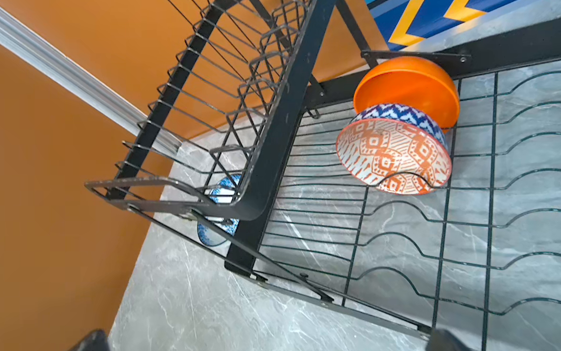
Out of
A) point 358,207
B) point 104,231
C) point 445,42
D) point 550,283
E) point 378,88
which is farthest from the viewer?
point 104,231

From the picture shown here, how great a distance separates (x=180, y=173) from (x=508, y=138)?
0.653m

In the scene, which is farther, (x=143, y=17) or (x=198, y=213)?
(x=143, y=17)

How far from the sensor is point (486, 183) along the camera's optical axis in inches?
13.27

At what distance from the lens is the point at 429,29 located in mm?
503

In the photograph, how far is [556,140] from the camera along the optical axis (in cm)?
31.8

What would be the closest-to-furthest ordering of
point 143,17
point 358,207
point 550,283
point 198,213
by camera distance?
point 198,213, point 550,283, point 358,207, point 143,17

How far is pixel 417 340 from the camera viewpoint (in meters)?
0.316

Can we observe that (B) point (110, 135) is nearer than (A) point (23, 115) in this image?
No

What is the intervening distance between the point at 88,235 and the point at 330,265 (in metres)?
0.572

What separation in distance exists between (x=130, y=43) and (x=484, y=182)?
642 mm

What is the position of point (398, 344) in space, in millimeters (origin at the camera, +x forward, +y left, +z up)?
(323, -114, -153)

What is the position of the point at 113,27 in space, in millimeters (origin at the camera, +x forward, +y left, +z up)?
(602, 327, 270)

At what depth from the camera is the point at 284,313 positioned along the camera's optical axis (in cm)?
41.7

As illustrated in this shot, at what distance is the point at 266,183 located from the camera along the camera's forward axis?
0.581 ft

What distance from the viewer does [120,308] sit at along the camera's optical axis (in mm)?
661

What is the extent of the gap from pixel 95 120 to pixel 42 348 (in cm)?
45.9

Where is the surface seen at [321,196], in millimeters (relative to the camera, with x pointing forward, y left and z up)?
(466, -58, -27)

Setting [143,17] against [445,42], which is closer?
[445,42]

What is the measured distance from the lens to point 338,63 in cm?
58.8

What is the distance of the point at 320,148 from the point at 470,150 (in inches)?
8.19

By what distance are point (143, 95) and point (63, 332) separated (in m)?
0.503

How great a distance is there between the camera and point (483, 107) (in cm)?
36.9
